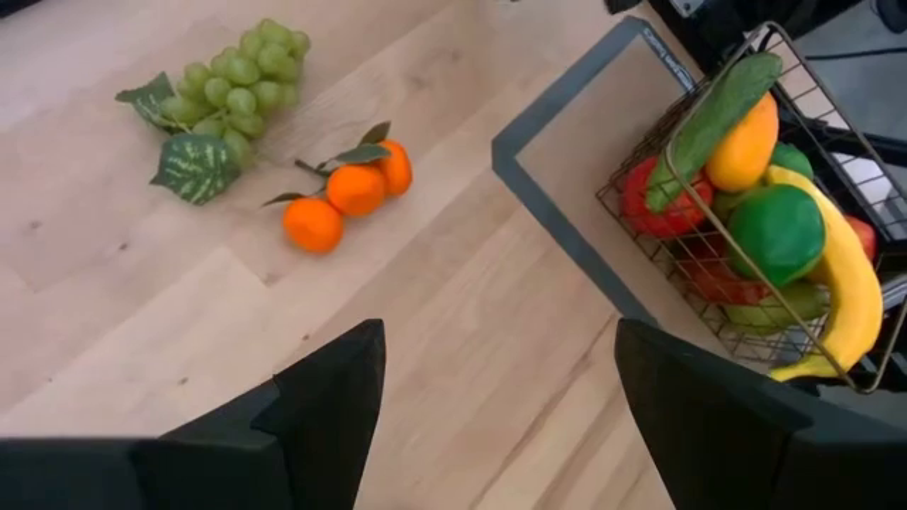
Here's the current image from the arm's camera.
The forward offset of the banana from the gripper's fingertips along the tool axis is 257 millimetres.
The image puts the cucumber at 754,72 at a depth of 372 millimetres.
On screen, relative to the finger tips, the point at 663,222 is higher.
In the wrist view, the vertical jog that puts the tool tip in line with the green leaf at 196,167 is 9 millimetres up.
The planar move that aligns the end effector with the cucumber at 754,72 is 232 millimetres to the right and 72 millimetres up.
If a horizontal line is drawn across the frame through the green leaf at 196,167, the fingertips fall below it.
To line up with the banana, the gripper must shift right.
